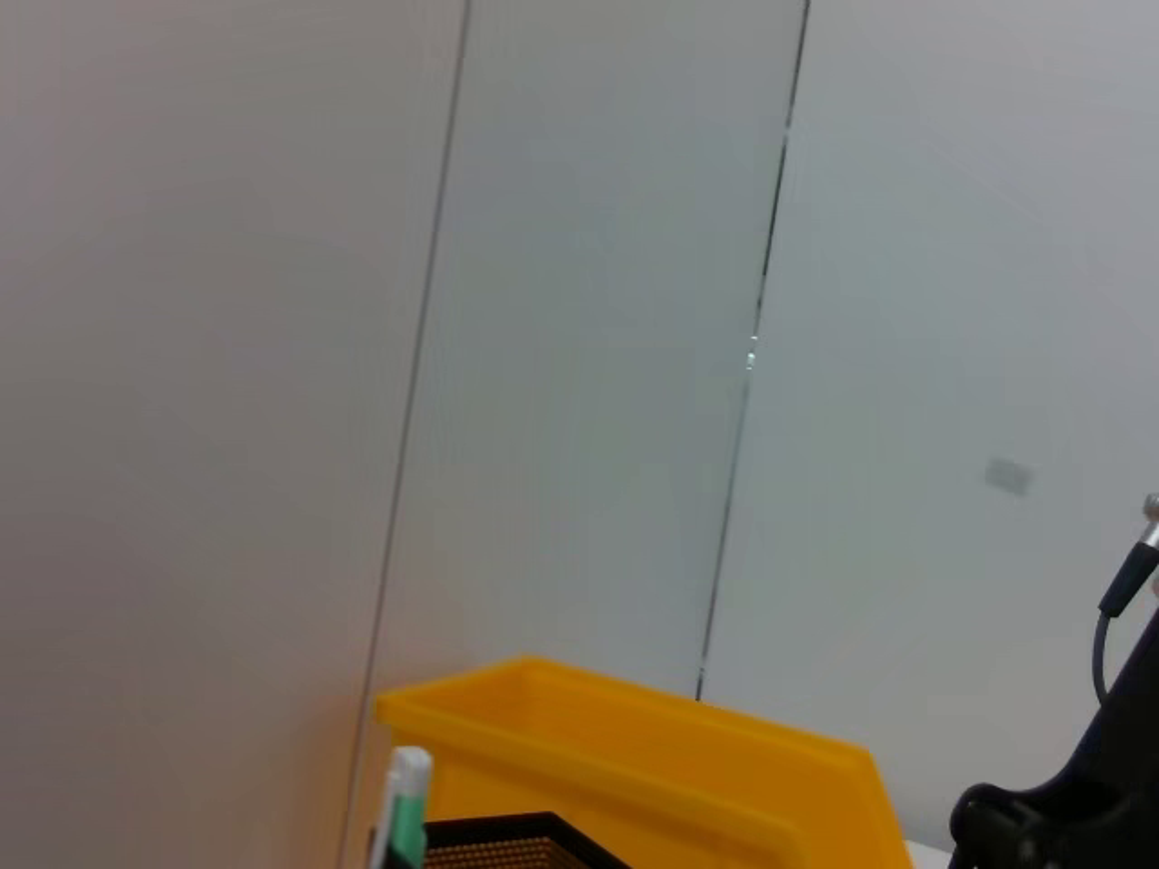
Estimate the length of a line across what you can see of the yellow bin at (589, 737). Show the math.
True size ≈ 24.0 cm
Opposite edges: (377, 713), (900, 840)
Apparent size = √((900 - 377)² + (840 - 713)²) = 538 px
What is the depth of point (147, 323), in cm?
39.6
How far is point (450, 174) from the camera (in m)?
0.53
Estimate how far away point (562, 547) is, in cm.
66.5
